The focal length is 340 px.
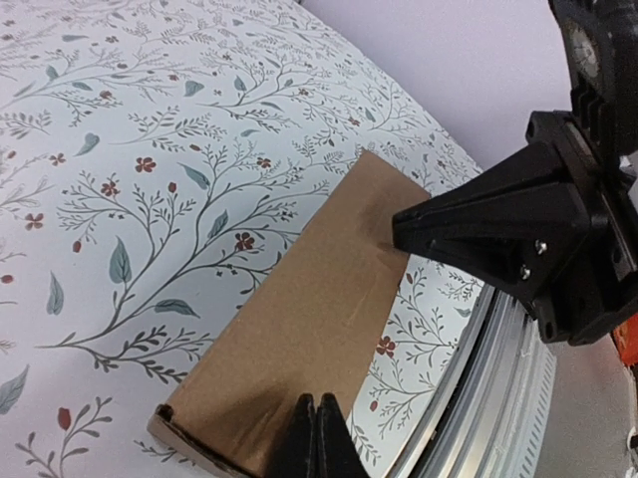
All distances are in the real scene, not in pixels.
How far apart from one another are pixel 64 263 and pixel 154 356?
77 millimetres

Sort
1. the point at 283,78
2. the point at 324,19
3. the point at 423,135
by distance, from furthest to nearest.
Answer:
the point at 324,19 > the point at 423,135 > the point at 283,78

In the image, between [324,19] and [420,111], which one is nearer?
[420,111]

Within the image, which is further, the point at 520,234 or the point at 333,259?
the point at 333,259

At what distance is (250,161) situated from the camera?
28.6 cm

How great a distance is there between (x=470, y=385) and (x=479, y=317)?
0.09 metres

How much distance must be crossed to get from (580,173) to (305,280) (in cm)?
11.9

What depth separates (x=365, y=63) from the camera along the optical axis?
59.9cm

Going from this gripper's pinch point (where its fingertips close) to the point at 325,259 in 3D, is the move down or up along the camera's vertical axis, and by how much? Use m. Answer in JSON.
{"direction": "up", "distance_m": 0.042}

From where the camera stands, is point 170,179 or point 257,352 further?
point 170,179

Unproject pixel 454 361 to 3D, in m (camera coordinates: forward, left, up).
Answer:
(0.273, -0.124, -0.115)

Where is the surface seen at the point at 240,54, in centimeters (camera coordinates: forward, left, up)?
(38.8, 9.7, 23.1)

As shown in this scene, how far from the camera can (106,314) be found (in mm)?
162

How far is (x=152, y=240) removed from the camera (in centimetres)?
20.2

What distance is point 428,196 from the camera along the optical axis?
0.20 m

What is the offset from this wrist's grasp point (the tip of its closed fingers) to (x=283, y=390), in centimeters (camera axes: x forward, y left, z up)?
(0.5, 1.0, 0.4)

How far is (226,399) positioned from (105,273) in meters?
0.13

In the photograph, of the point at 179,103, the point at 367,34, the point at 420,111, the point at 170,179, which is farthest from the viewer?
the point at 367,34

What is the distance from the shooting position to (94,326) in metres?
0.15

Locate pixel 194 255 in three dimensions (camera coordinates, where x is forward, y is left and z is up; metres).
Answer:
(0.212, 0.079, -0.014)

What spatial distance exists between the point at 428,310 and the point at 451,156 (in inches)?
13.31

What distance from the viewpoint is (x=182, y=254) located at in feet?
0.68

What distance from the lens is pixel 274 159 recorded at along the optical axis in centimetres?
30.3

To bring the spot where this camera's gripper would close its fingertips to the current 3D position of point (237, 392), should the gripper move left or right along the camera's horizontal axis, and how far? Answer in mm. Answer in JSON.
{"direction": "left", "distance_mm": 23}

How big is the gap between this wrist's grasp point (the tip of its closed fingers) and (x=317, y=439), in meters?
0.02

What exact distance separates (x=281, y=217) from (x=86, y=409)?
194 mm

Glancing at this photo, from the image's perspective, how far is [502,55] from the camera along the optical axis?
20.37 inches
